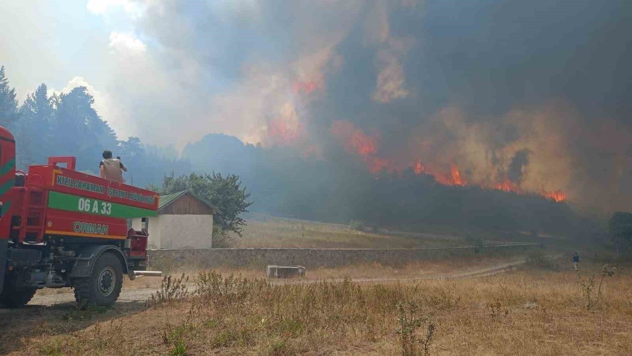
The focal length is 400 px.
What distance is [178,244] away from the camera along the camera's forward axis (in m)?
27.9

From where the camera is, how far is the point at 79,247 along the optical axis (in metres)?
10.1

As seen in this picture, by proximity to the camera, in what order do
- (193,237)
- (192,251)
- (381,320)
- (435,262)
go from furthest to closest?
(435,262) → (193,237) → (192,251) → (381,320)

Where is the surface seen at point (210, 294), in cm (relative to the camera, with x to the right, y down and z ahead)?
(-274, 303, 1030)

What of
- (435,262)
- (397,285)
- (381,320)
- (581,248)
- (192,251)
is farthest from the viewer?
(581,248)

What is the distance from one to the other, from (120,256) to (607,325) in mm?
12595

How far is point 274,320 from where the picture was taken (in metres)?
8.12

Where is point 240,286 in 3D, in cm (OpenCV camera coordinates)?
(-204, 292, 1070)

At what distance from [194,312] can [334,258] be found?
1997 centimetres

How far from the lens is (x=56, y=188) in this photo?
8.95 m

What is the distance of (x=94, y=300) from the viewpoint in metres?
9.80

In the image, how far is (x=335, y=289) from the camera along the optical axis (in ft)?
37.3

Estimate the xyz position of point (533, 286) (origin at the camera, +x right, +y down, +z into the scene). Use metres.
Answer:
(9.33, 4.64, 17.06)

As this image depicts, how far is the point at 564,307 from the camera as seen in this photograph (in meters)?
11.8

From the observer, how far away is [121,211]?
36.9 ft

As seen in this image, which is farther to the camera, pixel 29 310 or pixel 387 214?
pixel 387 214

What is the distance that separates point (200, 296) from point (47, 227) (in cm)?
393

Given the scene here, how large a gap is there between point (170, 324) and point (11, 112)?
8622 centimetres

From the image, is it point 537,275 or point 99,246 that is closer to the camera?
point 99,246

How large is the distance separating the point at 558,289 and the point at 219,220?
27386 millimetres

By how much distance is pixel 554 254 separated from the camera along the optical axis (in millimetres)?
53188

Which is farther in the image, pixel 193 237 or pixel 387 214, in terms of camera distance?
pixel 387 214

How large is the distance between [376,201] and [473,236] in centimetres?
1993
